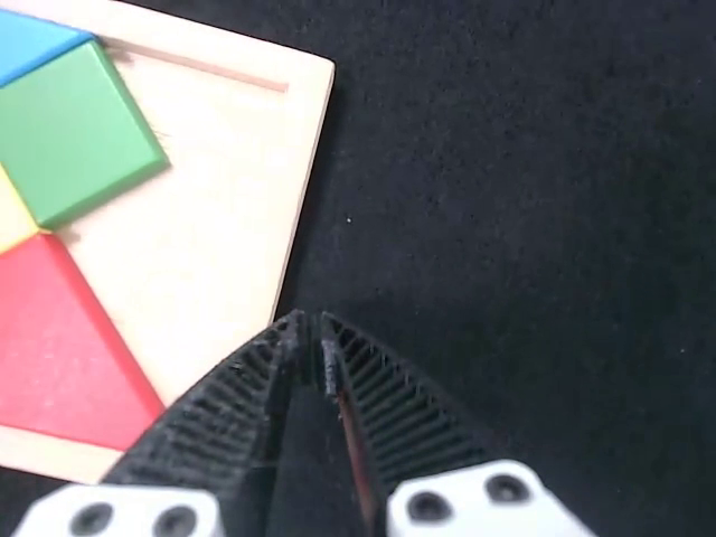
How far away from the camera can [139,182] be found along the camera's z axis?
5.30 inches

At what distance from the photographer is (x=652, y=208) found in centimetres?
14.8

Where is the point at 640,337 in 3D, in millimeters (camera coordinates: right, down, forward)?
(83, 22, 147)

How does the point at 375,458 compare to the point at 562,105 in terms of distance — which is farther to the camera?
the point at 562,105

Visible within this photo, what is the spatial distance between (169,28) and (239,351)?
88 millimetres

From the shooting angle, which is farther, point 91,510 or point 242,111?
point 242,111

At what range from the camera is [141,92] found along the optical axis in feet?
0.450

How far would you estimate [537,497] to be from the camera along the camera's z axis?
76 mm

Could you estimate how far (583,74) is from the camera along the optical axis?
148mm

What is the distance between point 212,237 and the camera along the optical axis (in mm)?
137

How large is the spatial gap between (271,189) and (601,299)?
98mm

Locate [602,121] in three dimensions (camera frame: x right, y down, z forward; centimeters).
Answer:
(7.2, -4.0, 14.8)

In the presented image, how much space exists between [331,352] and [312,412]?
0.031 metres

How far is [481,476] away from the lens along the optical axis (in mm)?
80

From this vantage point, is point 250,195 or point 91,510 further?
point 250,195

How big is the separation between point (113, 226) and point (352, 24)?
0.086 meters

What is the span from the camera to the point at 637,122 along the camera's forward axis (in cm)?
14.8

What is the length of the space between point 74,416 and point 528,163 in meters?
0.140

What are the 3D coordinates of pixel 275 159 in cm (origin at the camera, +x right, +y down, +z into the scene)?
(-2.0, -2.7, 13.5)

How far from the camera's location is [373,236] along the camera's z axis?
0.142 m

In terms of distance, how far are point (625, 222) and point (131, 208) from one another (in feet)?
0.453
